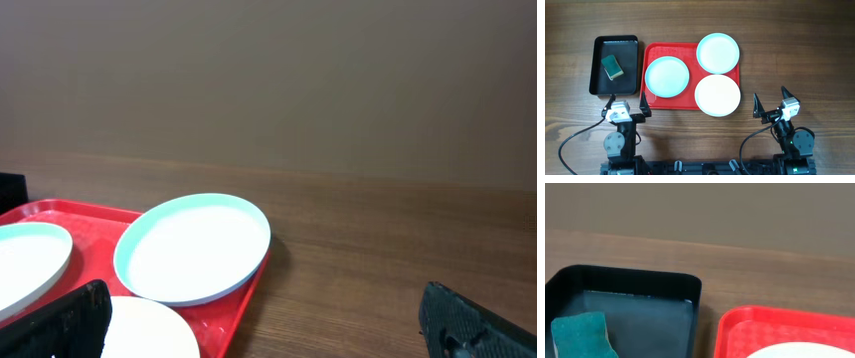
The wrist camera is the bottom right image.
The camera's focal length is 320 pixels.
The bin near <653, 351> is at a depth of 34.7 cm.
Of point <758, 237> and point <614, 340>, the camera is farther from point <758, 237>.
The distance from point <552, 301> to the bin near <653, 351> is 14.2 cm.
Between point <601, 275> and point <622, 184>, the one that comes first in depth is point <601, 275>.
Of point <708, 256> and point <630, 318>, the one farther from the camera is point <708, 256>.
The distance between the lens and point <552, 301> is 38.9 cm.
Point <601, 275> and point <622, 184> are 22.5 cm apart.
